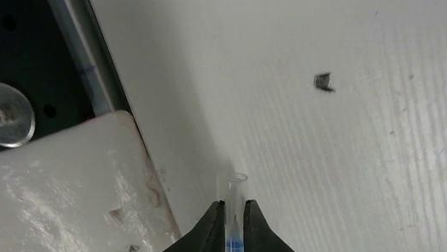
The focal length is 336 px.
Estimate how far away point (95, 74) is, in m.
0.15
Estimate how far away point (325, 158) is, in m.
0.16
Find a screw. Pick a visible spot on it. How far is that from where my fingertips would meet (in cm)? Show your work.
Where the fingertips would meet: pixel (236, 208), depth ≈ 14.9 cm
Screw: pixel (5, 115), depth ≈ 15.6 cm
Ahead = object depth - fingertip depth = 15.6 - 14.9 = 0.7 cm
Right of the fingertips ≈ -10.9 cm
Down from the fingertips ≈ -4.2 cm
Distance = √(ahead² + right² + down²) = √(0.7² + (-10.9)² + (-4.2)²) = 11.7 cm
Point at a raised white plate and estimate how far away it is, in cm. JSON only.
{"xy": [68, 196], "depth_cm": 17.0}
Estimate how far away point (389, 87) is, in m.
0.14
